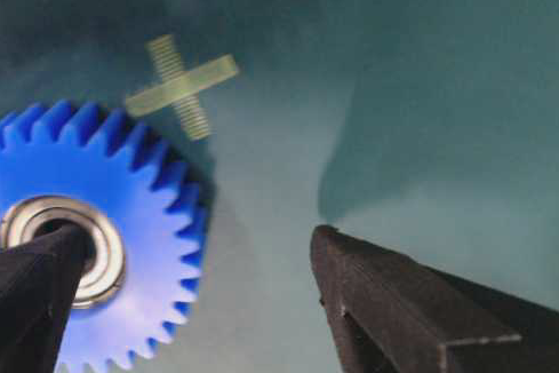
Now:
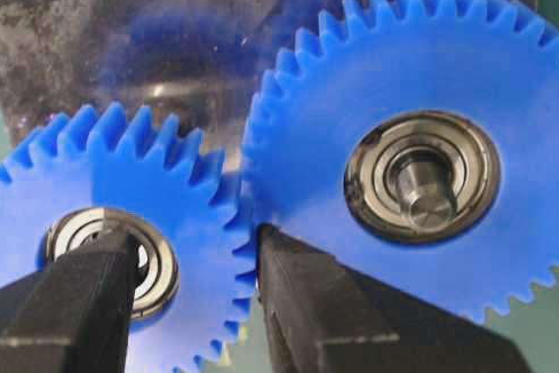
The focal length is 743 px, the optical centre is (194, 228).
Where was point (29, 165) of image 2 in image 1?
moved
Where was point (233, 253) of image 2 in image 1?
moved
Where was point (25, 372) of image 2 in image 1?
on the gripper
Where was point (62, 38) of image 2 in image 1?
out of view
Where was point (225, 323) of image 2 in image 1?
moved
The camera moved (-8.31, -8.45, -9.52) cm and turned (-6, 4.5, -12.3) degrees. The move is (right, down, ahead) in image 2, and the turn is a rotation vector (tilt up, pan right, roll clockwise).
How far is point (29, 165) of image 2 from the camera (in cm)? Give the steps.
Match in image 1: it moved, so can't triangulate
Depth by eye ≈ 16.2 cm
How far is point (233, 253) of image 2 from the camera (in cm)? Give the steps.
Match in image 1: it moved, so can't triangulate
Depth by eye ≈ 16.2 cm
